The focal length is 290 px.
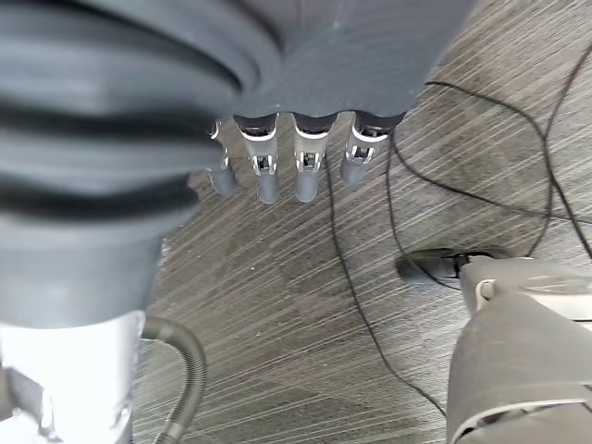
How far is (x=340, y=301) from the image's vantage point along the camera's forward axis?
0.645 m

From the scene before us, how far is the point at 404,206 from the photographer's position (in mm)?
580

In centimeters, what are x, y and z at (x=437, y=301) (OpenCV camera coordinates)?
(29.8, 12.2, 56.1)

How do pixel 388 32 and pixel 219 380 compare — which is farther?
pixel 219 380

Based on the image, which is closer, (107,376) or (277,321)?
(107,376)

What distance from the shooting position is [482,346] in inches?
8.49

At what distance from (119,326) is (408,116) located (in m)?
0.632

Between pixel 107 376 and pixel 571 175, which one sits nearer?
pixel 107 376

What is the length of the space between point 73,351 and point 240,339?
75.1 cm

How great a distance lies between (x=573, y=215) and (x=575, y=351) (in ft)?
1.371

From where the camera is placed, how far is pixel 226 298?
30.85 inches

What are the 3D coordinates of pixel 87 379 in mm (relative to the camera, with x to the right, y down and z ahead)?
(-44, 32, 66)

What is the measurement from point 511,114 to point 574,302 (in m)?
0.379

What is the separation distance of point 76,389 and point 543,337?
268mm

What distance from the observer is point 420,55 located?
76 millimetres

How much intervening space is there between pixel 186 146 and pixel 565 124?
65.6 cm

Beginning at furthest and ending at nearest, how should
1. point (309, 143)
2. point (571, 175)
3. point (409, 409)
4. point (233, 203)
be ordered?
point (233, 203), point (409, 409), point (571, 175), point (309, 143)

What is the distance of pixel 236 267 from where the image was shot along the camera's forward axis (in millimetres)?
766

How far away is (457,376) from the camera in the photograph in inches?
8.39

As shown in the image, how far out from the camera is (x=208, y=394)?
823 millimetres

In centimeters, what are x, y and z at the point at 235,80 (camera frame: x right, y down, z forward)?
(-1.0, -3.2, 6.0)

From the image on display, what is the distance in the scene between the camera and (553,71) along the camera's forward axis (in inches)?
18.67

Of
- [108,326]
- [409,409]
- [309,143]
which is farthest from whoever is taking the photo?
[409,409]
